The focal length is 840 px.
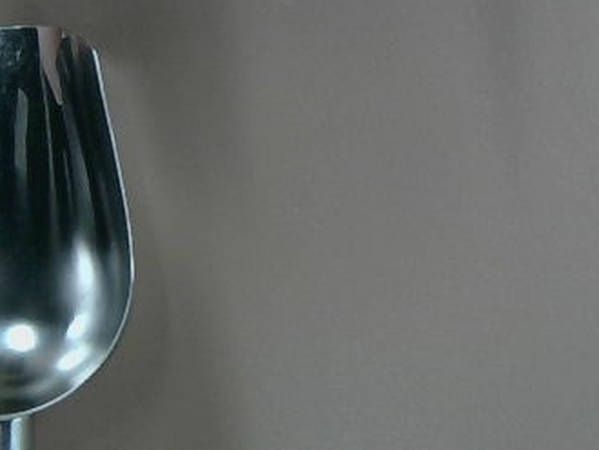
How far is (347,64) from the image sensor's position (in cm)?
34.3

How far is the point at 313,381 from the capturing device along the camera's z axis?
35.8 centimetres

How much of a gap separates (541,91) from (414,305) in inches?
4.10

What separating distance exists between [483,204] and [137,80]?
15.2cm

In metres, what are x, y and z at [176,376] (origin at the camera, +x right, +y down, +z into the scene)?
(-0.051, 0.063, 0.361)

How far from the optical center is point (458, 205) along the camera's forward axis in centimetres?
34.6

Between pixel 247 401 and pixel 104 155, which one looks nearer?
pixel 104 155

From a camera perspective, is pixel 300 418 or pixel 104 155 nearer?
pixel 104 155

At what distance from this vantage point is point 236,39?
0.345m

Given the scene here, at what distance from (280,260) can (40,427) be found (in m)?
0.122

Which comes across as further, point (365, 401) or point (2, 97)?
point (365, 401)

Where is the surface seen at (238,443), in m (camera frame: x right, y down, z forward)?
(-0.025, 0.092, 0.362)

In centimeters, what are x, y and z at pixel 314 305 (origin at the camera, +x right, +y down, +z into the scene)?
(0.7, 3.4, 35.4)

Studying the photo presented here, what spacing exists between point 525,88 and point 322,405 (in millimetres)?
158

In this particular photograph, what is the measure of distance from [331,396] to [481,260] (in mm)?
86

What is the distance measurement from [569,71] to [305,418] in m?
0.182

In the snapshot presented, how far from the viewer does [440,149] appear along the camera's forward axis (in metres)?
0.345

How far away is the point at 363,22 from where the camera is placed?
34.1cm

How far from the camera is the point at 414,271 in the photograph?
0.350 m

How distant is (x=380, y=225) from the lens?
0.349m

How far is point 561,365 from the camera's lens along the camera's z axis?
350 mm
